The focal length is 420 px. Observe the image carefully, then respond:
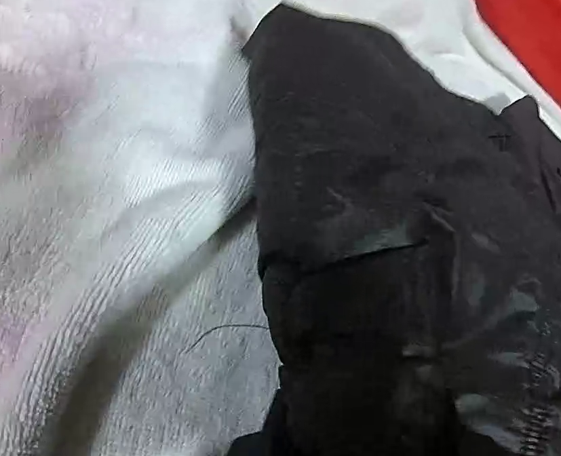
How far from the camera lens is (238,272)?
5.44 inches

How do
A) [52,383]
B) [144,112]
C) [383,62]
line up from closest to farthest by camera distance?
[52,383], [144,112], [383,62]

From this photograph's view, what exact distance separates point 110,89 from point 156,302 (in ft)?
0.28

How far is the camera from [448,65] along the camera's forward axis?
1.050 feet

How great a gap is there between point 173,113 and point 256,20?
0.10 metres

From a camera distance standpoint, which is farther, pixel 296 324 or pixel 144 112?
pixel 144 112

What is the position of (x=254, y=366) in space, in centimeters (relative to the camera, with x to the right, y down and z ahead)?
(-0.9, 4.3, 12.5)

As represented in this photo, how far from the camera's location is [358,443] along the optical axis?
91 mm

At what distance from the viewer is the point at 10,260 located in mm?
102

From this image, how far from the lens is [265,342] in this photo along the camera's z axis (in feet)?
0.43

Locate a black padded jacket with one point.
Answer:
(393, 207)

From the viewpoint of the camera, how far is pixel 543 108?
0.42 meters

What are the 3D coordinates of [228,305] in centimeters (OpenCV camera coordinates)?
(-1.7, 2.4, 13.1)

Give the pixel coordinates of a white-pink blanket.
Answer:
(5, 153)

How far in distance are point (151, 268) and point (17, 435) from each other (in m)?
0.06

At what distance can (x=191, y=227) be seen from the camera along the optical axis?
130 millimetres

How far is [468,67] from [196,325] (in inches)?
13.59

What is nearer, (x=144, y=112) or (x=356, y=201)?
(x=356, y=201)

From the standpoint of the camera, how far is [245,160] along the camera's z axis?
15.5 cm
